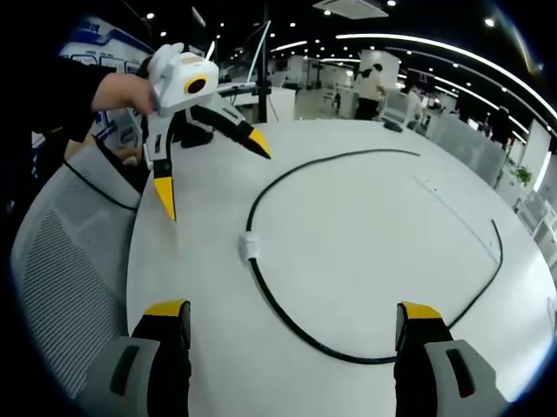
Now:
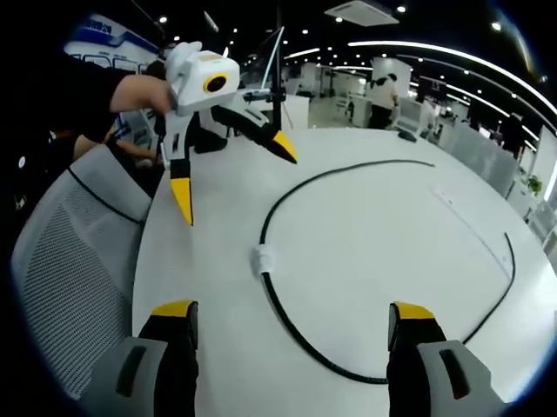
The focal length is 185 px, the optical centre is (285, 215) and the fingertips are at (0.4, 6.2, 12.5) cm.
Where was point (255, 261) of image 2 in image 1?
[242, 248]
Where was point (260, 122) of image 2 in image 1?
[237, 121]
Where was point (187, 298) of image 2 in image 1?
[179, 297]
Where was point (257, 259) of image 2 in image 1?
[244, 245]
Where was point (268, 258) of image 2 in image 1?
[254, 244]
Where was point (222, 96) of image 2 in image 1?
[201, 97]
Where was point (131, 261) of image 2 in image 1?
[124, 258]
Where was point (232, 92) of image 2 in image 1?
[211, 93]
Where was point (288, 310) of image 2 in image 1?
[276, 294]
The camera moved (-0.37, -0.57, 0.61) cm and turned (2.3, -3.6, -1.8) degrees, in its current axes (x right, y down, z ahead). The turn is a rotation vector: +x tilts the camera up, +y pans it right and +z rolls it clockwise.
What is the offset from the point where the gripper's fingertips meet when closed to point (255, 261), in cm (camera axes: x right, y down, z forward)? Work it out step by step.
Match in image 1: (242, 248)
Lens distortion: small
Without the rotation = (242, 248) rotated by (-2.3, 3.6, 1.8) degrees = (253, 254)
Parallax in y = 254 - 261 = -7 px, too small to triangulate
Depth ≈ 19.9 cm
Right of the camera ≈ -3.4 cm
Down from the camera ≈ 5.2 cm
Offset = (right, down, depth) - fingertips = (-3.4, 5.2, 19.9) - (0.4, 6.2, 12.5) = (-3.8, -1.0, 7.4) cm
If I closed now, would that point be between the fingertips? no
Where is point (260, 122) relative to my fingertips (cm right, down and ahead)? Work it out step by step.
Match in image 1: (237, 121)
Lens distortion: too large to triangulate
Depth ≈ 21.9 cm
Right of the camera ≈ -3.3 cm
Down from the camera ≈ -12.2 cm
Offset = (right, down, depth) - fingertips = (-3.3, -12.2, 21.9) - (0.4, 6.2, 12.5) = (-3.7, -18.4, 9.4) cm
If I closed now, would that point be between the fingertips? no
